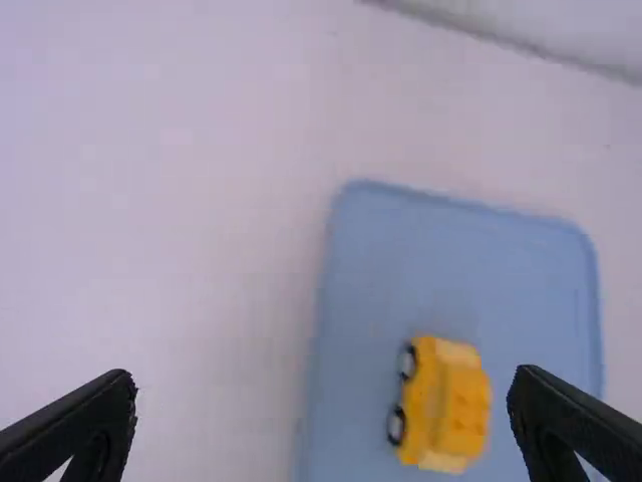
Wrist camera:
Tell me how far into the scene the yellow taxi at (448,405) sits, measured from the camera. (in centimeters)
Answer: From where the picture was taken, the yellow taxi at (448,405) is about 26.9 centimeters away.
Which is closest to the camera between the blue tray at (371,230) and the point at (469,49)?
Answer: In this photo, of the blue tray at (371,230) and the point at (469,49), the one closer to the camera is the blue tray at (371,230).
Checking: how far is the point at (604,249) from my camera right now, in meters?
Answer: Looking through the camera, the point at (604,249) is about 0.409 meters away.
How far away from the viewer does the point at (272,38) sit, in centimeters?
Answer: The point at (272,38) appears at a camera distance of 36.9 centimeters.
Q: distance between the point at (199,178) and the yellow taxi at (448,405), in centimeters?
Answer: The point at (199,178) and the yellow taxi at (448,405) are 25.7 centimeters apart.
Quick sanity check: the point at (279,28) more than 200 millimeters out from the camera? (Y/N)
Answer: Y
